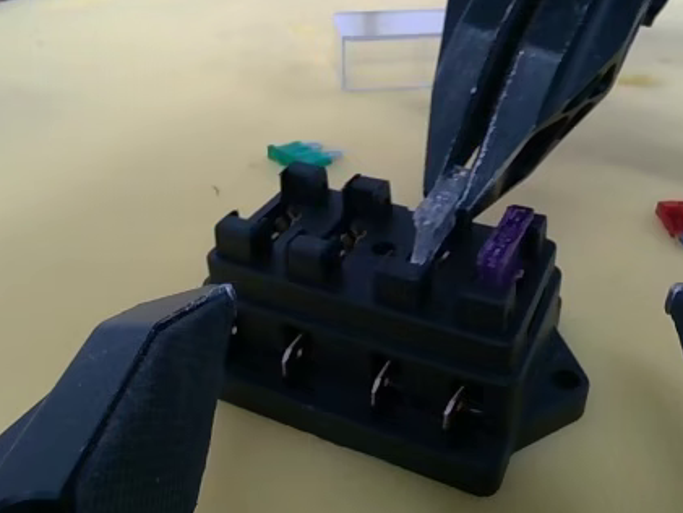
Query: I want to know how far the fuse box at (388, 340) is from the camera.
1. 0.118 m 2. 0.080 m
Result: 1
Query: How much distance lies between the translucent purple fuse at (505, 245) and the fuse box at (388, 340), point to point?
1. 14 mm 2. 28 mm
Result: 2
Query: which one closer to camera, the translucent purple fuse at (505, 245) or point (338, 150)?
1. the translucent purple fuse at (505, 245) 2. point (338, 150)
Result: 1
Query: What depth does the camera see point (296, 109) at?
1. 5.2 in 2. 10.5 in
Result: 2
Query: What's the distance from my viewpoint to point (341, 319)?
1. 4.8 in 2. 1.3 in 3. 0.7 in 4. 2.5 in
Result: 1
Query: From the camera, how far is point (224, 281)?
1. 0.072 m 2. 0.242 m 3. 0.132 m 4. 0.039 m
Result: 3
